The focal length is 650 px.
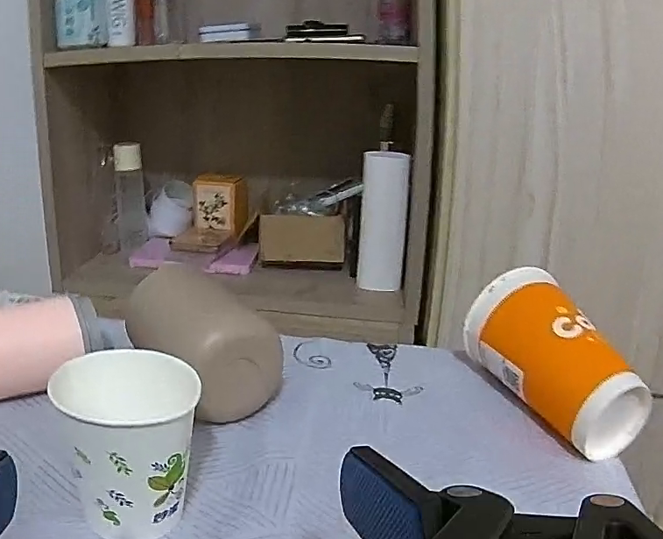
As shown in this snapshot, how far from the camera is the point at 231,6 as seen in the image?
3.136 ft

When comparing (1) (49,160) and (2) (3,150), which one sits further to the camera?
(2) (3,150)

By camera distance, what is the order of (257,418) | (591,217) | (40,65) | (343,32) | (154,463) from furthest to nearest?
(343,32) > (40,65) > (591,217) > (257,418) > (154,463)

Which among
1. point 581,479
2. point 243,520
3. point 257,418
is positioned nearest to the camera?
point 243,520

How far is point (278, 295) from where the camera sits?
2.717ft

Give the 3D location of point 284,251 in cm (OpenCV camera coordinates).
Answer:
(-6.5, -2.5, 89.9)

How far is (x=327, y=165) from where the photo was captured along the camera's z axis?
3.372 feet

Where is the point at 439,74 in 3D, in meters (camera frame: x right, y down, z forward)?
(0.130, -0.221, 0.719)

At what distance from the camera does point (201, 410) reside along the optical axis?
0.39m

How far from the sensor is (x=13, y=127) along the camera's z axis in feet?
3.67

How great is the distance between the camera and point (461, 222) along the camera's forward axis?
2.291 ft

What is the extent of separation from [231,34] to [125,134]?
0.29 m

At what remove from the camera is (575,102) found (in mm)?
642

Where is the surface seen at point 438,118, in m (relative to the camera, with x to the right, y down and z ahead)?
(0.126, -0.170, 0.729)

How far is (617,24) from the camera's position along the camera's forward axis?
609 millimetres

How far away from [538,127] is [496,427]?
358 mm

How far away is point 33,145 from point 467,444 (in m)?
1.03

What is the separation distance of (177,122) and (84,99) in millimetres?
188

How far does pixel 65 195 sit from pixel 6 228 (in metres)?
0.46

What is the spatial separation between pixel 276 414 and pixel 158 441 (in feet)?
0.51

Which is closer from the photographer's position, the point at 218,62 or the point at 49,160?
the point at 49,160

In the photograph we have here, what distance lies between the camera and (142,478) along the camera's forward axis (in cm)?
27.5

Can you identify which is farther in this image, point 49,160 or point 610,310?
point 49,160
